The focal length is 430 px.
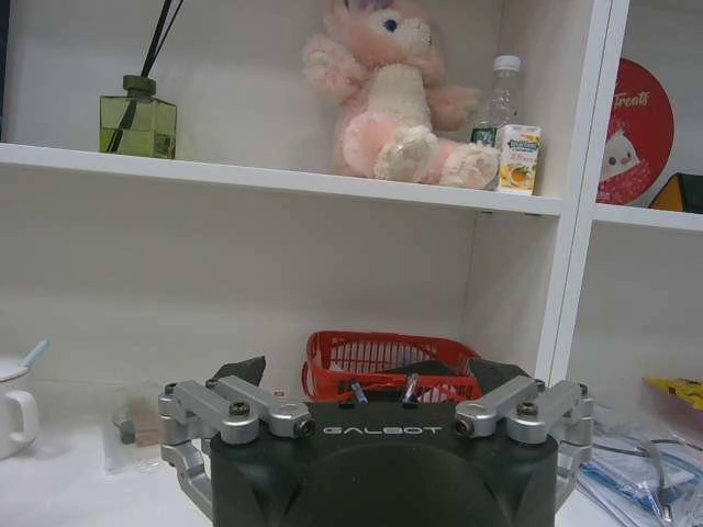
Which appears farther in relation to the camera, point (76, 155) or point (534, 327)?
point (534, 327)

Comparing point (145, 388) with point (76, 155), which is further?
point (145, 388)

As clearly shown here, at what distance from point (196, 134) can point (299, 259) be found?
245 millimetres

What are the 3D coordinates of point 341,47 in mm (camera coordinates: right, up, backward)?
(-6, 254, -496)

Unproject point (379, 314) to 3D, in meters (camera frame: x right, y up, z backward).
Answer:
(0.054, -0.079, -0.704)

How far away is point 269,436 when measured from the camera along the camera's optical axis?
4.73 inches

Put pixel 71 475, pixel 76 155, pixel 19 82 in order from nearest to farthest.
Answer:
pixel 76 155, pixel 71 475, pixel 19 82

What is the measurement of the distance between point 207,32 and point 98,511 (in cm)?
61.8

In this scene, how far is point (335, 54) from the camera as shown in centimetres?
49.3

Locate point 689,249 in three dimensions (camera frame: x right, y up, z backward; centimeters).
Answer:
(59.1, 2.9, -73.4)

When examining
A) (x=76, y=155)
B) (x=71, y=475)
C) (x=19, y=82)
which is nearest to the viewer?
(x=76, y=155)

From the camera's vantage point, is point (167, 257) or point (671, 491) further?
point (167, 257)

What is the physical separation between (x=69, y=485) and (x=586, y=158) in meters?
0.645

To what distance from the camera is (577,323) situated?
29.06 inches

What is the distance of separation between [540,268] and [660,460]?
30.4 cm

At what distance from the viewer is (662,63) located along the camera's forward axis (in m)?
0.673

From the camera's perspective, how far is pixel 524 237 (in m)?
0.535

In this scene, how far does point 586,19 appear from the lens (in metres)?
0.442

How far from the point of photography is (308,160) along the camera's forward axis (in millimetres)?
661

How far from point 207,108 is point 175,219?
17.4cm

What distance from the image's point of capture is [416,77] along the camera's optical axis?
1.786ft

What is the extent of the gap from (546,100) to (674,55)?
0.353 metres

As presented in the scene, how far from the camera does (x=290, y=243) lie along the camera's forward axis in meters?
0.675
